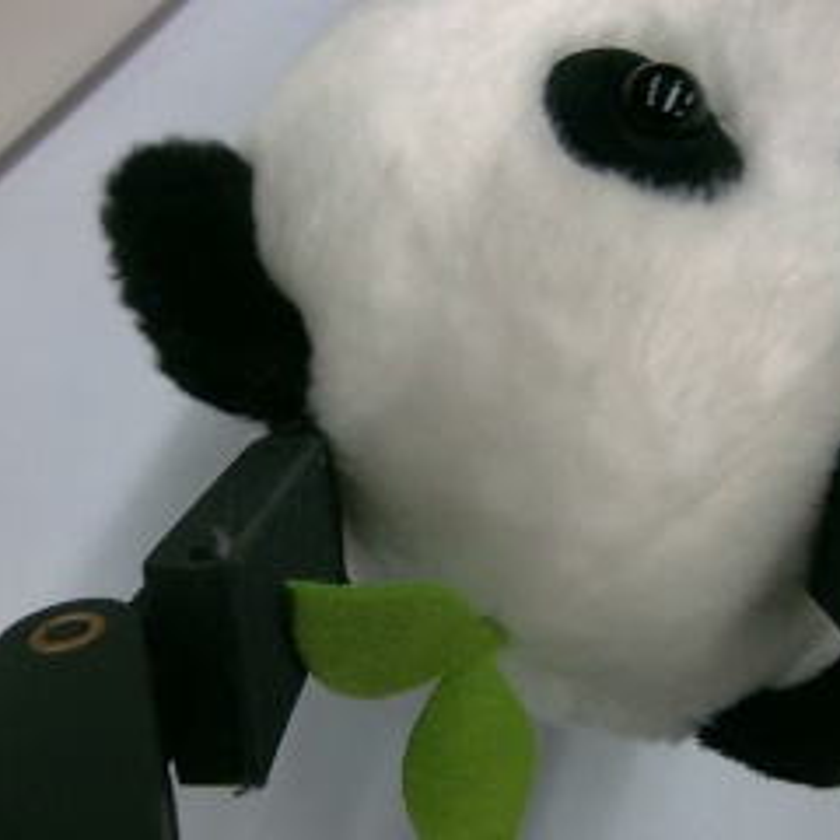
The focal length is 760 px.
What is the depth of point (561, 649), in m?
0.09
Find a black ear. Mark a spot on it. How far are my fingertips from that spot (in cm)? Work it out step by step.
Where the fingertips would meet: at (576, 470), depth ≈ 11.4 cm
Black ear: at (197, 278), depth ≈ 8.4 cm
Ahead = object depth - fingertip depth = 8.4 - 11.4 = -3.0 cm
Right of the fingertips ≈ -4.4 cm
Down from the fingertips ≈ -2.3 cm
Total distance = √(ahead² + right² + down²) = √((-3.0)² + (-4.4)² + (-2.3)²) = 5.8 cm
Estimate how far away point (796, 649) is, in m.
0.10
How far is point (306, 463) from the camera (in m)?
0.09
